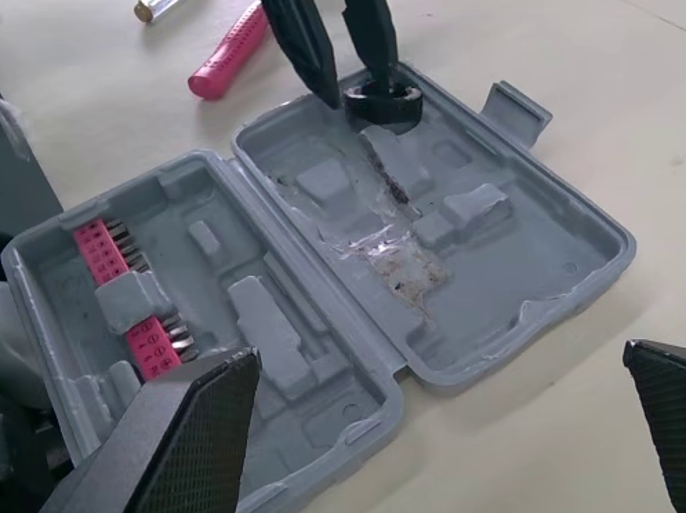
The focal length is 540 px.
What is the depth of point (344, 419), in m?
0.219
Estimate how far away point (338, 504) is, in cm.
20.9
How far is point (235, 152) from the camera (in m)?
0.299
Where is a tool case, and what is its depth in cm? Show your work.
Position in the image: (369, 254)
Edge pixels: (64, 436), (547, 112)
Size in pixels = √((547 - 64)² + (436 - 112)²) = 582 px
Real size ≈ 26.2 cm
Depth = focal length × real size / size in pixels = 540 × 26.2 / 582 = 24.3 cm
